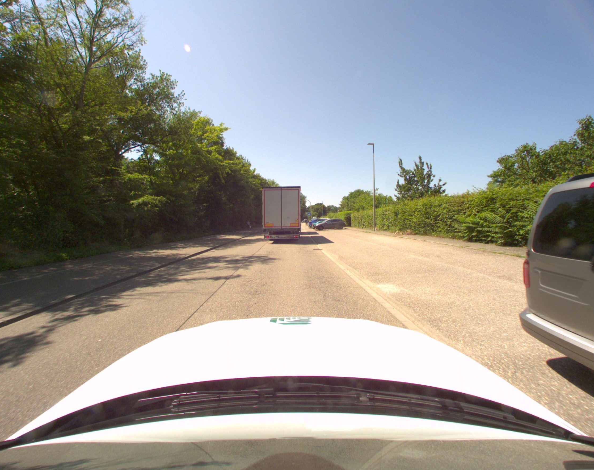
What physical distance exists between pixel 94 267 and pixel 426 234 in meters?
17.5

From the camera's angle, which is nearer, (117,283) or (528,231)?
(528,231)

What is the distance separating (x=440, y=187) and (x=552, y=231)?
2295cm

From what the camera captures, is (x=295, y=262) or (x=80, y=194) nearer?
(x=295, y=262)

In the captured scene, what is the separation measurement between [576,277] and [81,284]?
29.3ft

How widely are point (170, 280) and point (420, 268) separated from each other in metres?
6.99

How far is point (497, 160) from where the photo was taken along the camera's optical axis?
1197 centimetres

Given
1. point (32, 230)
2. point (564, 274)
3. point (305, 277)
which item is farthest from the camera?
point (32, 230)

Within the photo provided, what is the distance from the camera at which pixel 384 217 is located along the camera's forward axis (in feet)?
80.2

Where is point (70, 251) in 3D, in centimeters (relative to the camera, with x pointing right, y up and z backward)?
(-960, -67, -1060)

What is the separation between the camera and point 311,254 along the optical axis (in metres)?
11.8

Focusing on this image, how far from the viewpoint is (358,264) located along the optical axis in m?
8.76

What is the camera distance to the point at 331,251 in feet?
42.2

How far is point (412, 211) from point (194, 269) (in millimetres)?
15828

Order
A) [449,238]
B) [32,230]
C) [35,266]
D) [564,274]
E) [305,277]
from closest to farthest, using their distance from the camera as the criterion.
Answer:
1. [564,274]
2. [305,277]
3. [35,266]
4. [32,230]
5. [449,238]

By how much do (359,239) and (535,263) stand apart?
16068 mm

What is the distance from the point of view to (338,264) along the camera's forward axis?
30.3 feet

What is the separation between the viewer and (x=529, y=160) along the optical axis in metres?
11.4

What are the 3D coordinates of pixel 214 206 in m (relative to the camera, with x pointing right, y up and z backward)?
(-10.12, 3.52, -31.08)

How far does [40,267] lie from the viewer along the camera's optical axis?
8310 mm

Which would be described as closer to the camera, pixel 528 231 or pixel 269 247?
pixel 528 231

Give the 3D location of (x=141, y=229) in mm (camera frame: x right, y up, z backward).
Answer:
(-11798, 459, -19069)

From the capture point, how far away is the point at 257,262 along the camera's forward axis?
9371mm
